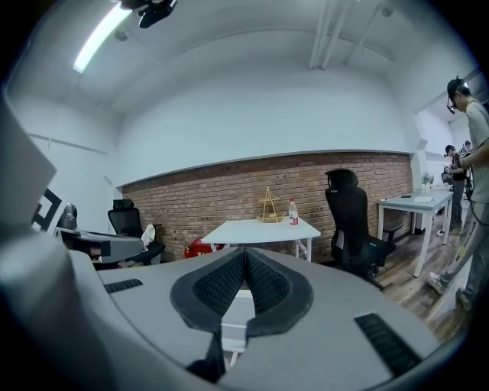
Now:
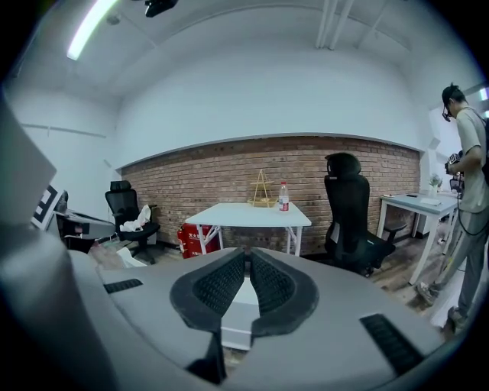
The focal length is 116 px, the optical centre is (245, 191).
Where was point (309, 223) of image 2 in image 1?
[318, 234]
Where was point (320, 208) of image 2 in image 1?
[323, 218]
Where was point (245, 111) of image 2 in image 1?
[249, 133]
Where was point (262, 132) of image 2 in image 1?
[266, 152]
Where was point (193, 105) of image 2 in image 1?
[198, 126]
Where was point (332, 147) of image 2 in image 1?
[329, 162]
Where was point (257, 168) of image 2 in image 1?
[263, 185]
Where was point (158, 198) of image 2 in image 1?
[163, 218]
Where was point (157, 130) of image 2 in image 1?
[161, 149]
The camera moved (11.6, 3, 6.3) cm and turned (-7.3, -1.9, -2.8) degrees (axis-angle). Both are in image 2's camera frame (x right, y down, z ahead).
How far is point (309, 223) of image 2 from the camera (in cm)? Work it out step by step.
In image 1: (318, 234)
Lens distortion: too large to triangulate
Depth ≈ 58.4 cm
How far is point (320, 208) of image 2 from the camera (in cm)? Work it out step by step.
In image 1: (323, 218)
Lens distortion: too large to triangulate
Depth ≈ 111.1 cm
